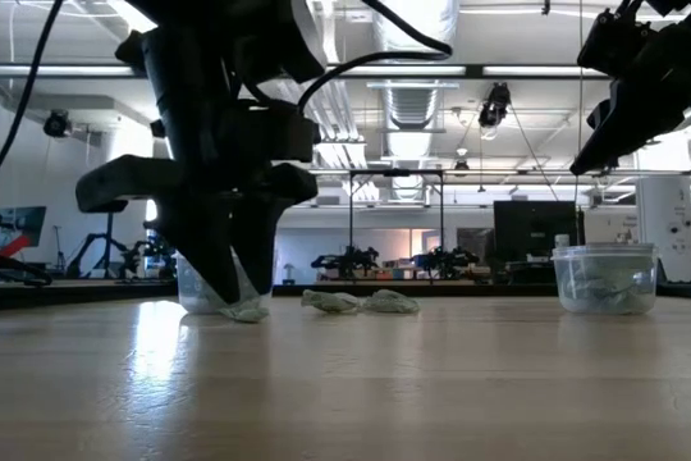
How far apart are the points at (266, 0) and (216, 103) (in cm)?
7.9
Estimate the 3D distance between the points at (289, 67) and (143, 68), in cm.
12.9
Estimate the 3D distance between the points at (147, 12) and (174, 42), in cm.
4.9
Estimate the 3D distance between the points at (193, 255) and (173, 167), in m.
0.074
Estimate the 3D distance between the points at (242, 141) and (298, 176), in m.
0.089
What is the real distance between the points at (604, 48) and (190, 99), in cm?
34.8
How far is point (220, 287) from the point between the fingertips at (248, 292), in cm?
2.3
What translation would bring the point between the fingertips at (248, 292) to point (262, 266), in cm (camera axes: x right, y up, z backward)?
0.6, 1.8, -1.3
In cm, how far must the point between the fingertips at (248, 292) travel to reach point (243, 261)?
3.2
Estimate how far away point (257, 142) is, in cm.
28.0
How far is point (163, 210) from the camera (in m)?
0.277
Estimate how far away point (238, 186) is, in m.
0.344
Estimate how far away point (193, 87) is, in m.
0.301
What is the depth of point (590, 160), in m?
0.371
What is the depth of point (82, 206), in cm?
24.1
